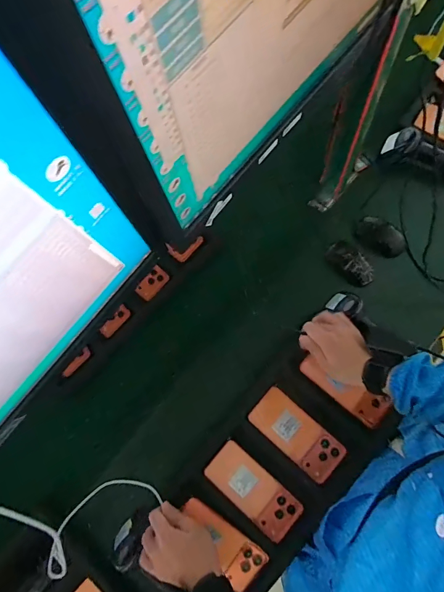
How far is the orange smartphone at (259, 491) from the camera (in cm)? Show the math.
Edge pixels: (216, 454), (291, 527)
Physical span across the view ~ 17.7 cm
Span in the image = sqrt((291 - 216)**2 + (527 - 454)**2) = 105 px
Focal length ~ 360 px
Depth = focal length * physical span / span in the image = 360 * 17.7 / 105 = 60.7 cm
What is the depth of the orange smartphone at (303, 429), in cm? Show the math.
Edge pixels: (259, 400), (336, 468)
Physical span across the view ~ 17.8 cm
Span in the image = sqrt((336 - 259)**2 + (468 - 400)**2) = 103 px
Depth = focal length * physical span / span in the image = 360 * 17.8 / 103 = 62.2 cm
